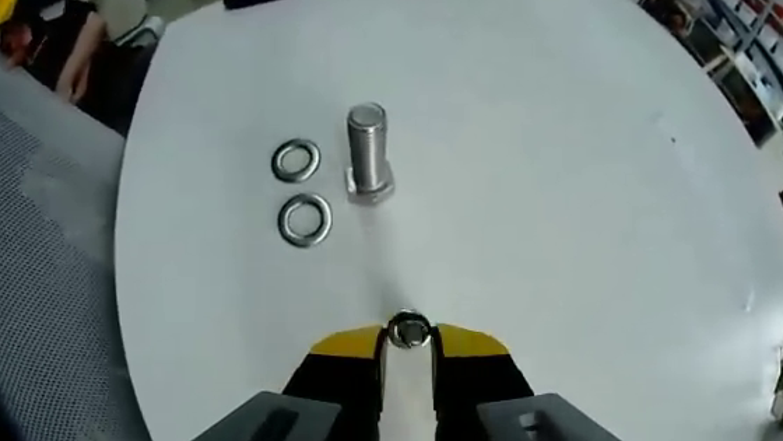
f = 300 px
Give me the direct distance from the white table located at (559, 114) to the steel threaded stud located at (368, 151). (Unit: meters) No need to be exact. 0.20 m.
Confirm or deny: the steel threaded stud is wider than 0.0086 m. Yes.
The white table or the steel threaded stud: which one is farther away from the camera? The white table.
